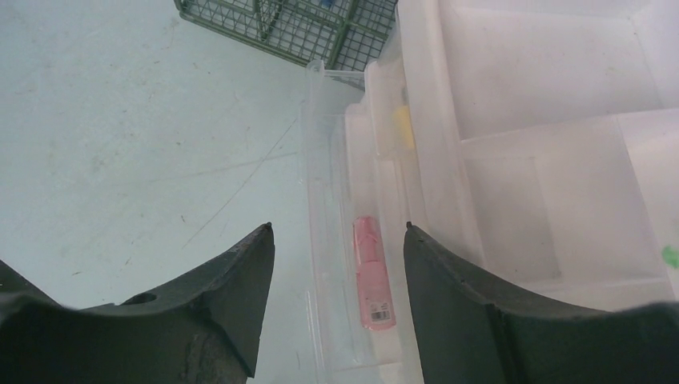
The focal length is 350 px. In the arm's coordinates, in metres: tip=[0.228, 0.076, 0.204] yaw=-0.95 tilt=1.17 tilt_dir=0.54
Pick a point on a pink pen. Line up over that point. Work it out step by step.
Pink pen: pixel (378, 319)
Going straight down, the gripper lands at: (298, 263)
Offset right in the picture: about 0.050 m
Offset up in the picture: about -0.045 m
Picture right, in the arm's axes = (cos(yaw), sin(yaw)) = (cos(-0.95), sin(-0.95)) = (0.582, -0.813)
Picture up, in the arm's axes = (-sin(yaw), cos(yaw)) = (0.813, 0.582)
Move = offset right * picture right + offset up * picture up = 0.050 * (0.582, -0.813) + (-0.045) * (0.813, 0.582) = (-0.007, -0.067) m
Target = tip + move = (0.228, 0.076) + (-0.007, -0.067) = (0.221, 0.009) m
Distance to move = sqrt((-0.007)^2 + (-0.067)^2) = 0.067 m
Lined up before moving (within 0.02 m)? 0.067 >= 0.02, so no
